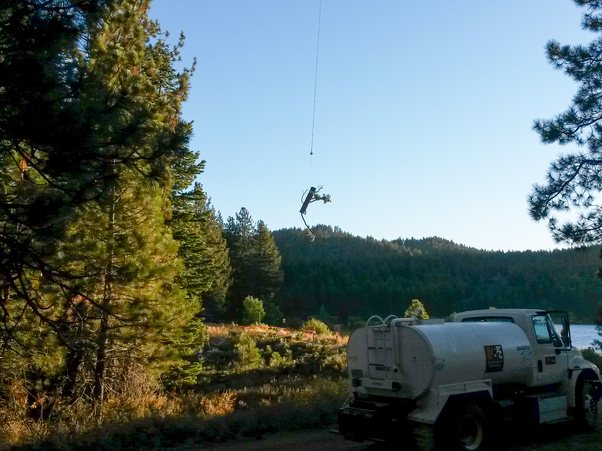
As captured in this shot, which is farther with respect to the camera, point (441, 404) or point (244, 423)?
point (244, 423)

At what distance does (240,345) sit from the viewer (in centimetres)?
3911

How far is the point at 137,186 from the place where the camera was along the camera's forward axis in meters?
17.0

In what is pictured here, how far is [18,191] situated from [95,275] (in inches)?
75.5

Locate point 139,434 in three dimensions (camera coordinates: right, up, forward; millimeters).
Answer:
(-2977, -3867, 10896)

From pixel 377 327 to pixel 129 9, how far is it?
12264 millimetres

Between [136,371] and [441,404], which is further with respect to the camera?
[136,371]

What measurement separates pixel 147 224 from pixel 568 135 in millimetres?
12547

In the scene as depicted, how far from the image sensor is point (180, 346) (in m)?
26.2

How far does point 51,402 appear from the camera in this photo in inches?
677

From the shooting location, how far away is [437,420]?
894 centimetres

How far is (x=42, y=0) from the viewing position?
7158 millimetres

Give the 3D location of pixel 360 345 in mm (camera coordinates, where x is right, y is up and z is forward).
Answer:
(1074, -2156, 10279)

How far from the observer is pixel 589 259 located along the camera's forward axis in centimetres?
1851

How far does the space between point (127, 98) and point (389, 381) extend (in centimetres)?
596

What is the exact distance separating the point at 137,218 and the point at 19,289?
502cm

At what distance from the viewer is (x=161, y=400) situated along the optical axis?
18.1 meters

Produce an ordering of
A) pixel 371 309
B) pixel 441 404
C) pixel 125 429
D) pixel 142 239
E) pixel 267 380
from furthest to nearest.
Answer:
pixel 371 309
pixel 267 380
pixel 142 239
pixel 125 429
pixel 441 404

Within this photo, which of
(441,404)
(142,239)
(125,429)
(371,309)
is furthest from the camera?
(371,309)

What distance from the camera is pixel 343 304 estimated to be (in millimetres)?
75542

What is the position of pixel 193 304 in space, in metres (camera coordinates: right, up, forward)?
(-4.68, -3.46, 25.58)

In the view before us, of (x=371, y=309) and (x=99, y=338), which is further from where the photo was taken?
(x=371, y=309)

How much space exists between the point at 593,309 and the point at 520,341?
3105cm
